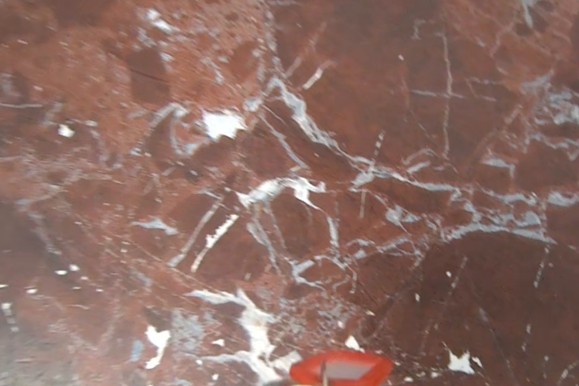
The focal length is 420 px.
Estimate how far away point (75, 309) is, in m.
0.19
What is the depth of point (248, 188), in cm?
20.7
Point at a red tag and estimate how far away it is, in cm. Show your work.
Position in the image: (357, 370)
Opposite edges: (291, 366), (387, 375)
Size in pixels = √((387 - 291)² + (375 - 366)²) = 96 px
Real size ≈ 4.3 cm
Distance from the camera = focal length × real size / size in pixels = 420 × 4.3 / 96 = 18.8 cm
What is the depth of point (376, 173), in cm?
21.1
